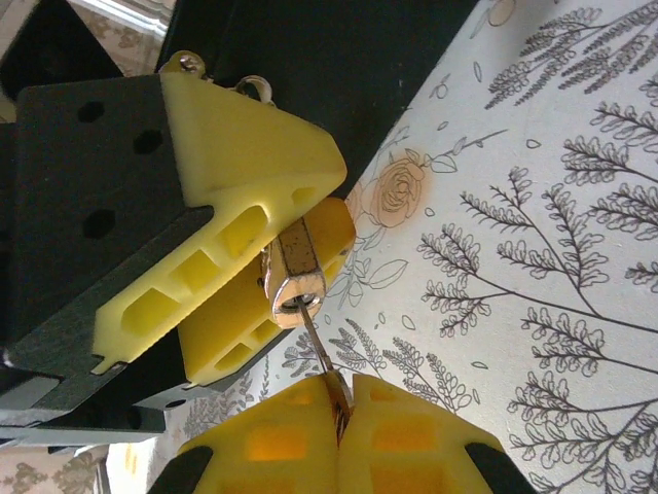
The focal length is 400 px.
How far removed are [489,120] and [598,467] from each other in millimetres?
91

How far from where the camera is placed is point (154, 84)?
79 millimetres

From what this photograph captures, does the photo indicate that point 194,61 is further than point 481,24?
No

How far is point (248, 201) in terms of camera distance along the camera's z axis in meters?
0.072

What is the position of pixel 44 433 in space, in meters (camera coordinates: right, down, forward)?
(-0.059, 0.038, 0.082)

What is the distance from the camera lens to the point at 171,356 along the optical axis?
0.348 ft

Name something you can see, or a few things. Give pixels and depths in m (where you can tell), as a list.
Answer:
- padlock [293,273]: 0.085 m
- key [328,365]

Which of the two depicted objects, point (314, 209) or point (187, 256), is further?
point (314, 209)

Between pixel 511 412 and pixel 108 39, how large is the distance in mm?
794

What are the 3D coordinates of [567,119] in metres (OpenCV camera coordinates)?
(0.059, -0.032, 0.099)

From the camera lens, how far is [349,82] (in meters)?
0.136

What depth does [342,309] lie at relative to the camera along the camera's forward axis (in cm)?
16.3

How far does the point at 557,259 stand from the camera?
0.095 m

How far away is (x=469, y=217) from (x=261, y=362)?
0.143 metres

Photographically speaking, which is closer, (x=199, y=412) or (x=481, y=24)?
(x=481, y=24)

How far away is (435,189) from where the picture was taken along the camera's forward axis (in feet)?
0.436

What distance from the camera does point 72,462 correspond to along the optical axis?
1.988 ft

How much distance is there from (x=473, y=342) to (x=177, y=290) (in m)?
0.078
